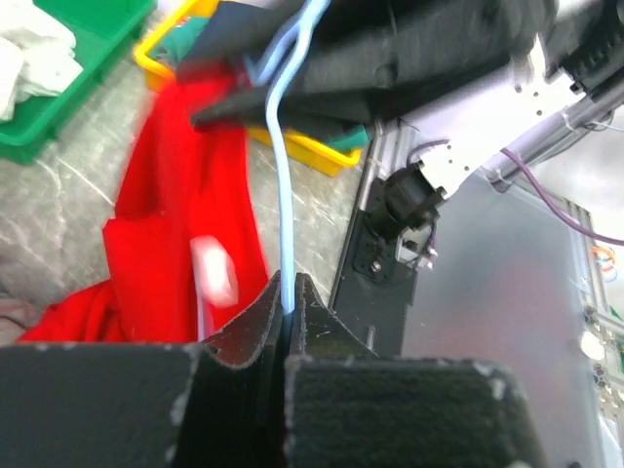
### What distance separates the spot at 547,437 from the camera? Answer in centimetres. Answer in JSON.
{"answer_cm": 57.8}

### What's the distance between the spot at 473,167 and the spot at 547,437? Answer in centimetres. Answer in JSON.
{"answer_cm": 43.5}

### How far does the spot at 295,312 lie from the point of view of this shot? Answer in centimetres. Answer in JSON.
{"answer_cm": 10.1}

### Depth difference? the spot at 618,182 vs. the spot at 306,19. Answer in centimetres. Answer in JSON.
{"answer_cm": 72.0}

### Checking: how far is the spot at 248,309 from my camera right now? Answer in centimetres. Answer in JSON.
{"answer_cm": 10.3}

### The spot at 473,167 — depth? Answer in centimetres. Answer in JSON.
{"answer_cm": 48.9}

